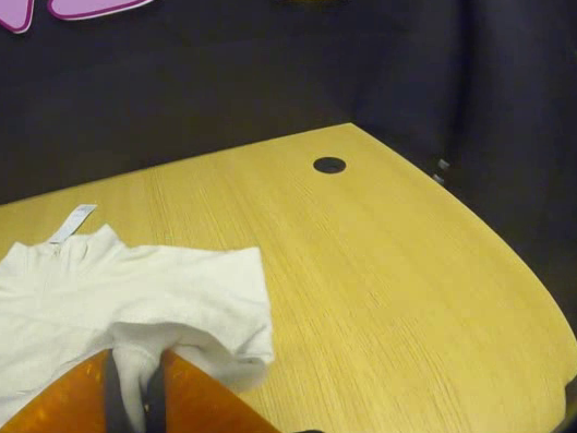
Estimate the camera's range to the spot at pixel [183, 25]. -> 41.2 cm from the camera.
Measure the spot at pixel [328, 145] to the spot at pixel [413, 168], straight line. -> About 18.5 cm, straight-line.
What's the additional depth of the spot at pixel [351, 311] compared with the spot at pixel [197, 336]? -> Estimated 22.1 cm.
how about the spot at pixel [328, 145], is it farther than 100 cm from the camera -> No
I need to know if the spot at pixel [391, 381] is closer than 70 cm to the camera. -> Yes
Using depth, how far is the spot at pixel [391, 381] from the spot at pixel [351, 311]? -> Approximately 10.4 cm.
Say which is nearer to the lens: the spot at pixel [413, 168] or the spot at pixel [133, 291]. -> Closer: the spot at pixel [133, 291]
